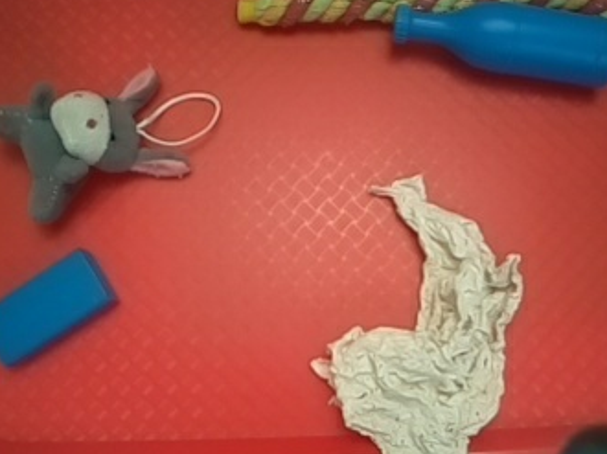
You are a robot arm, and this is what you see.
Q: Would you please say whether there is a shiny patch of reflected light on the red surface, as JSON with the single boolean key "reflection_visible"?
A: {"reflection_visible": true}
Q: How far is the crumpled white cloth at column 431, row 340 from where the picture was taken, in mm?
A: Approximately 272 millimeters
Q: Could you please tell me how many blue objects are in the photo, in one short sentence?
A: There are two blue objects.
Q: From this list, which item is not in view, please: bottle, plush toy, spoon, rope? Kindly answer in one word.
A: Spoon
